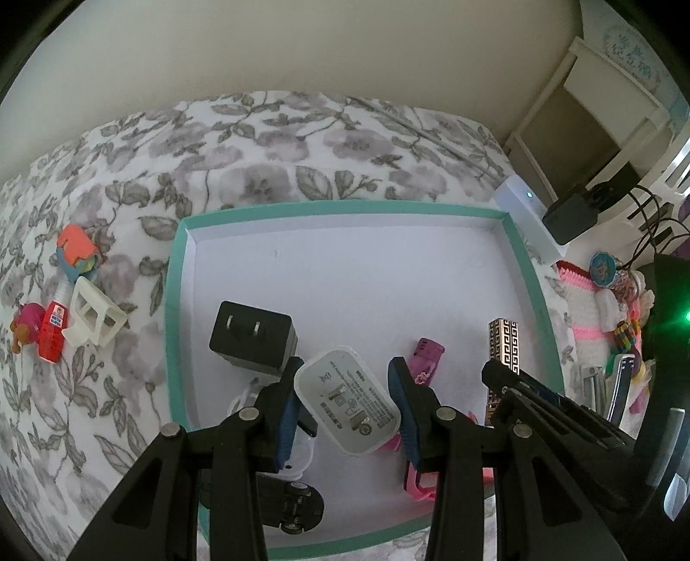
Depth-wise, which is further back, the teal-rimmed shallow box near (x=173, y=302) or the white plug adapter near (x=347, y=406)? The teal-rimmed shallow box
Camera distance of point (x=343, y=219)? 7.8 in
Which is the far one, the purple lighter near (x=425, y=360) or the black plug adapter near (x=255, y=337)? The purple lighter
What is the distance between the camera and point (x=399, y=278)? 7.9 in
distance camera point (x=427, y=365) 6.6 in
